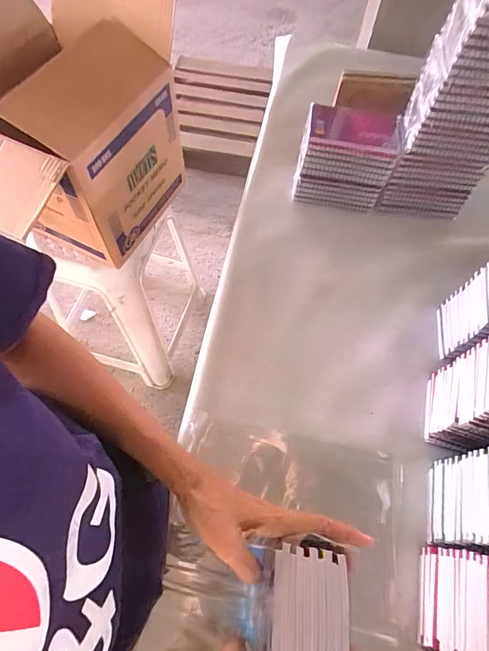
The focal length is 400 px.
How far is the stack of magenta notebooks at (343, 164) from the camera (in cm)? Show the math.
Opposite edges: (354, 109), (338, 208)
Real size ≈ 16.0 cm
Size in the image = √((354 − 338)² + (208 − 109)²) = 100 px
Depth = focal length × real size ÷ size in the image = 400 × 16.0 ÷ 100 = 64.0 cm
